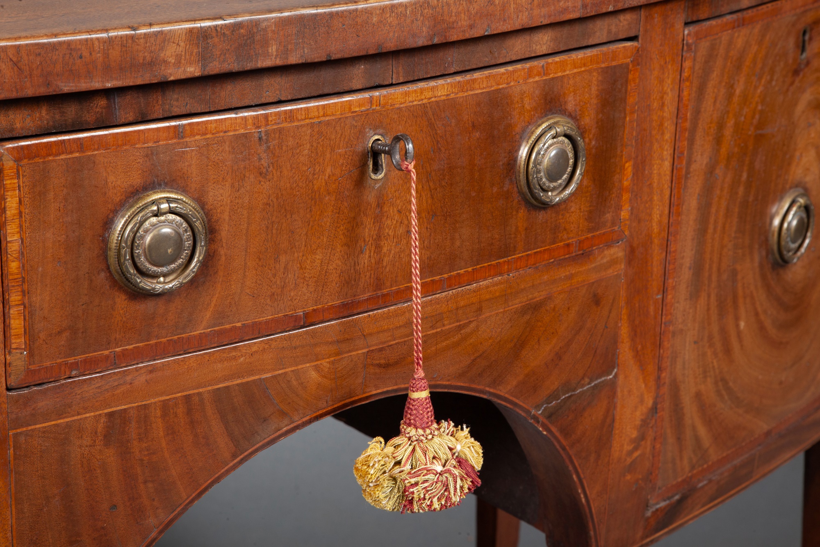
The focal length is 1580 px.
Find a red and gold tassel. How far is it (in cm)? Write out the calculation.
Pixel: (420, 437)
Edges: (412, 163), (420, 511)
Size in pixels = sqrt((420 - 412)^2 + (511 - 163)^2) = 348 px
Actual size: about 19.9 cm
Depth = focal length * actual size / size in pixels = 1580 * 19.9 / 348 = 90.4 cm
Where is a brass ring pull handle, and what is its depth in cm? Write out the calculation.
Pixel: (157, 242)
Edges: (126, 287), (189, 198)
Size in pixels = sqrt((189 - 126)^2 + (287 - 198)^2) = 109 px
Actual size: about 5.5 cm
Depth = focal length * actual size / size in pixels = 1580 * 5.5 / 109 = 79.7 cm
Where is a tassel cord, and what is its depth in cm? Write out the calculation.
Pixel: (415, 275)
Edges: (411, 162), (419, 377)
Size in pixels = sqrt((419 - 411)^2 + (377 - 162)^2) = 215 px
Actual size: about 12.1 cm
Depth = focal length * actual size / size in pixels = 1580 * 12.1 / 215 = 88.9 cm
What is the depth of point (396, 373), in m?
0.931
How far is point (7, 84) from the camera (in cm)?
74.9
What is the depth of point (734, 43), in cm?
103.3
